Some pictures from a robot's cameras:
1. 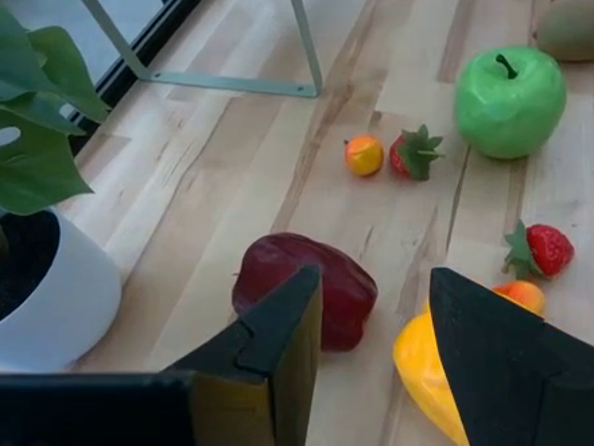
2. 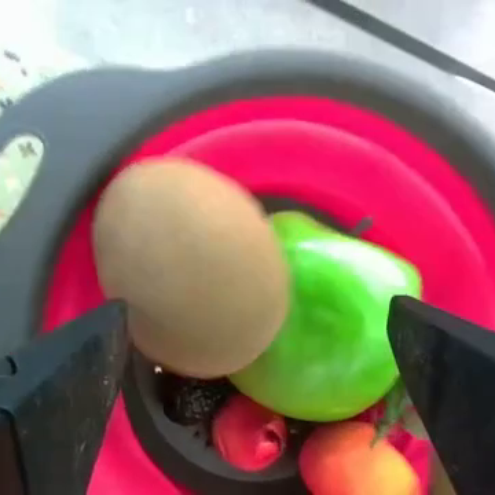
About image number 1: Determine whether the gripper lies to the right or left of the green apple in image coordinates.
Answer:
left
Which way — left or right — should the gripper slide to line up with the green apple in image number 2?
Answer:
right
